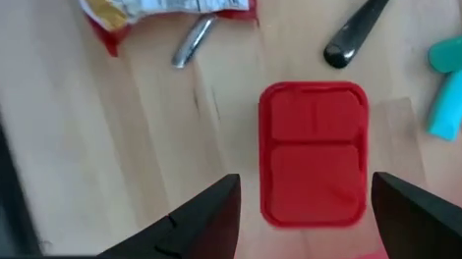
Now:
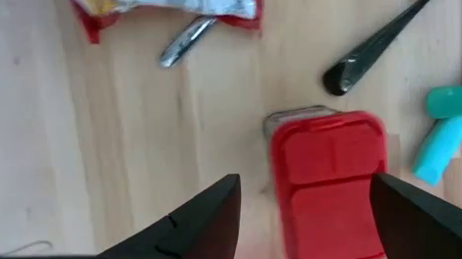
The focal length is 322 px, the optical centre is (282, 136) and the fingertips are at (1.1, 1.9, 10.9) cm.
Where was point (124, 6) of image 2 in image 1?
[133, 18]
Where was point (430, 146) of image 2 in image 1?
[442, 102]
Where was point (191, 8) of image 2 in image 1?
[190, 9]
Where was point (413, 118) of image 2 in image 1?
[421, 77]
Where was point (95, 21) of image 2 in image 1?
[112, 36]
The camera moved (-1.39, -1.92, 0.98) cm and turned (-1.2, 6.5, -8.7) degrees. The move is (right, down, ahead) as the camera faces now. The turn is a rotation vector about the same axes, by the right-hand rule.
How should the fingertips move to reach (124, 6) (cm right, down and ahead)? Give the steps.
Match in image 1: (133, 18)
Lens distortion: small
With the camera's turn undone = (133, 18) rotated by (1.2, -6.5, 8.7) degrees = (107, -23)
Shift in y = -23 - 6 = -29 px
Pixels from centre = -23 - 136 = -159 px
Depth = (focal length × move down - pixels from centre × move ahead) / shift = (322 × (-1.92) - (-159) × 0.98) / (-29) = (-618.24 - (-155.82)) / (-29) = -462.42 / (-29) = 15.9 cm
Right of the camera = (x - centre x) × depth / focal length = (124 - 282) × 15.9 / 322 = -7.8 cm
Down from the camera = (y - centre y) × depth / focal length = (6 - 136) × 15.9 / 322 = -6.4 cm
Offset = (right, down, depth) - fingertips = (-7.8, -6.4, 15.9) - (1.1, 1.9, 10.9) = (-8.9, -8.3, 5.0) cm
If I closed now, would that point be between the fingertips? no
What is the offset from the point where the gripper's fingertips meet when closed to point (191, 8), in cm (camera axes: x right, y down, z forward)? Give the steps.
Match in image 1: (190, 9)
Lens distortion: small
With the camera's turn undone = (190, 9) rotated by (1.2, -6.5, 8.7) degrees = (170, -20)
Shift in y = -20 - 8 = -28 px
Pixels from centre = -20 - 136 = -156 px
Depth = (focal length × move down - pixels from centre × move ahead) / shift = (322 × (-1.92) - (-156) × 0.98) / (-28) = (-618.24 - (-152.88)) / (-28) = -465.36 / (-28) = 16.6 cm
Right of the camera = (x - centre x) × depth / focal length = (191 - 282) × 16.6 / 322 = -4.7 cm
Down from the camera = (y - centre y) × depth / focal length = (8 - 136) × 16.6 / 322 = -6.6 cm
Offset = (right, down, depth) - fingertips = (-4.7, -6.6, 16.6) - (1.1, 1.9, 10.9) = (-5.8, -8.5, 5.7) cm
If I closed now, would that point be between the fingertips? no
